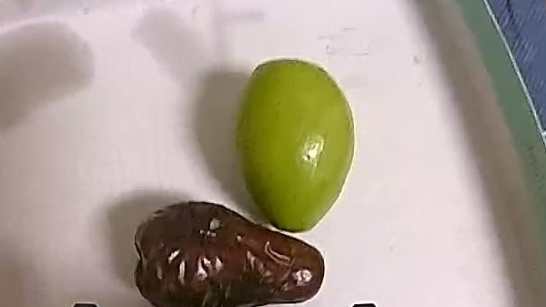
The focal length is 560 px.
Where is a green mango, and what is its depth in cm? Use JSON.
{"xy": [296, 126], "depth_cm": 15.9}
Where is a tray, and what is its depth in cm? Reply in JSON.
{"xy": [48, 101], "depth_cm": 20.6}
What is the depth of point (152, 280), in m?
0.151
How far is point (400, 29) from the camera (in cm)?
21.1
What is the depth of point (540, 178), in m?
0.161
